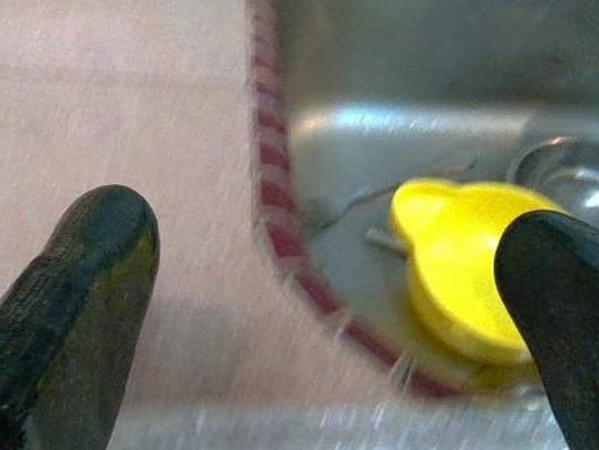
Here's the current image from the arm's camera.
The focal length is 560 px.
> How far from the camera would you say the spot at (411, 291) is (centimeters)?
Looks like 33.1 cm.
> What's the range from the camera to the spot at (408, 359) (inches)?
The camera is 5.7 in from the spot at (408, 359).
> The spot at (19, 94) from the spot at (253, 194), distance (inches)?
Around 3.8 in, point to point.
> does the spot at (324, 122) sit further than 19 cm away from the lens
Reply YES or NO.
YES.
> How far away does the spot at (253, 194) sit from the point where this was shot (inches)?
It's roughly 7.1 in from the lens.
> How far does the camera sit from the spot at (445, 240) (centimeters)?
Roughly 32.2 cm.
